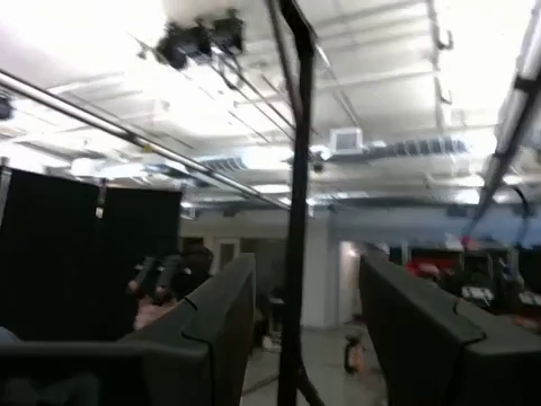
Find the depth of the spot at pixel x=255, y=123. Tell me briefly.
Looks like 4.30 m.

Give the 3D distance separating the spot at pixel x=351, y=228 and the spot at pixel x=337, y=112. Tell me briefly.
Looks like 1.97 m.

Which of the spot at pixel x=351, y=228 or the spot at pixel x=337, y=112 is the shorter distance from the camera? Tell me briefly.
Looks like the spot at pixel x=337, y=112.

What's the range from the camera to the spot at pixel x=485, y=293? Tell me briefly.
I'd estimate 0.53 m.

